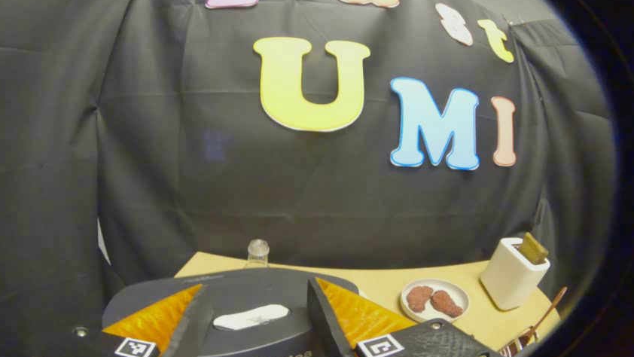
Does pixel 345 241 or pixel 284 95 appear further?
pixel 345 241

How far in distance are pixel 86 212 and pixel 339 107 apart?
2.871 feet

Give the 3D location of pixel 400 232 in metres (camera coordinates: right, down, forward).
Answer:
(0.293, 0.205, 0.775)

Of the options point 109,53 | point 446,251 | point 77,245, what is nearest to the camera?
point 77,245

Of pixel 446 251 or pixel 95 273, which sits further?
pixel 446 251

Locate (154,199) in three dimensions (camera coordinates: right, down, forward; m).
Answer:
(-0.502, 0.080, 0.625)

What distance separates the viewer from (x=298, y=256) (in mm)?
741

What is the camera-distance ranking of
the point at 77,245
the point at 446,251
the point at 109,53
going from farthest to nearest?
the point at 446,251 → the point at 109,53 → the point at 77,245

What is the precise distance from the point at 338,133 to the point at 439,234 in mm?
567

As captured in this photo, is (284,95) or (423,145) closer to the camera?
(284,95)

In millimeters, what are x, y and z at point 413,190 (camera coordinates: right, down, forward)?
(321, 47, 752)

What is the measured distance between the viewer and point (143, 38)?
51.6cm

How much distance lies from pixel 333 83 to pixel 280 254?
0.62m

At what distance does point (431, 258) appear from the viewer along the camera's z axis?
0.82m

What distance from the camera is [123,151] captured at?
0.57 meters

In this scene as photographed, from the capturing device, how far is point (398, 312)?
1.568ft

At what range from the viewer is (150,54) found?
53.6cm

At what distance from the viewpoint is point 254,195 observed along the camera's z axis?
677 mm

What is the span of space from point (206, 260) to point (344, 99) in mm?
687

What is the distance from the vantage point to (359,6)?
24.82 inches

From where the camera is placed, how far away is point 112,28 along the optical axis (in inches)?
17.87

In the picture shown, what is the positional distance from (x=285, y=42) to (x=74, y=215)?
900 millimetres

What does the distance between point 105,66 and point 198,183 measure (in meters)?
0.60
